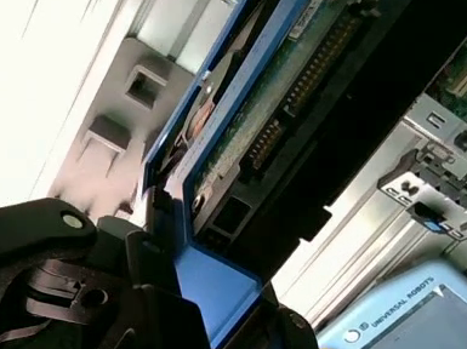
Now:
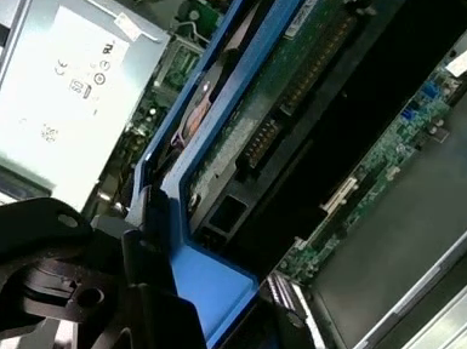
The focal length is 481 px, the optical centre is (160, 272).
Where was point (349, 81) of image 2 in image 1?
moved
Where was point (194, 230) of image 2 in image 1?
moved
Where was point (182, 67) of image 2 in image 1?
out of view
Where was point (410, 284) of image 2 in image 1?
out of view
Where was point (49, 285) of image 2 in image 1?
moved
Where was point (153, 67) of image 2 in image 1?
out of view
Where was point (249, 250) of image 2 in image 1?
moved
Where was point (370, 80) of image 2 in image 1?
moved
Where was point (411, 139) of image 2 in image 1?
out of view
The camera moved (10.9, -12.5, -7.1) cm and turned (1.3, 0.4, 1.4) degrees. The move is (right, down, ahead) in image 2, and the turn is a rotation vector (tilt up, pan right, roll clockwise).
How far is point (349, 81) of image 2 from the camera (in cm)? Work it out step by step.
In image 1: it moved, so can't triangulate
Depth ≈ 11.1 cm
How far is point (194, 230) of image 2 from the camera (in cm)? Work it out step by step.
In image 1: it moved, so can't triangulate
Depth ≈ 13.5 cm
